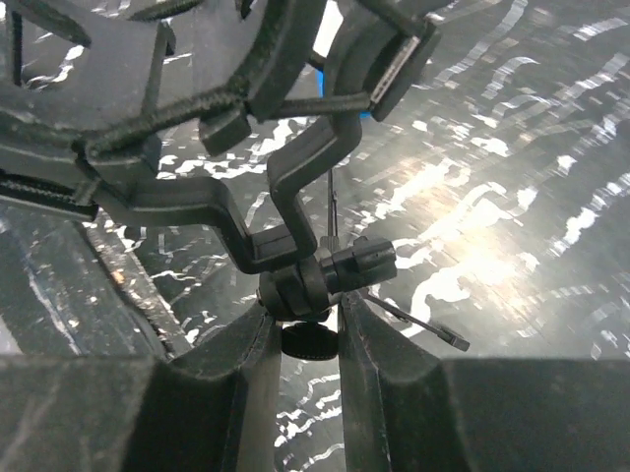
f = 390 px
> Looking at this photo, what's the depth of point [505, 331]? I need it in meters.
I'd estimate 0.276 m.
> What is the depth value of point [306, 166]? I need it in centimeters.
Looks like 9.0 cm.
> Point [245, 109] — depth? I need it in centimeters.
About 7.2 cm.
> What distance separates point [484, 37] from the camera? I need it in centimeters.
Maybe 27.7 cm.
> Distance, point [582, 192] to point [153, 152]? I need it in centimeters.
roughly 28.8 cm
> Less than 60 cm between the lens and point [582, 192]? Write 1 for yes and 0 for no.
1
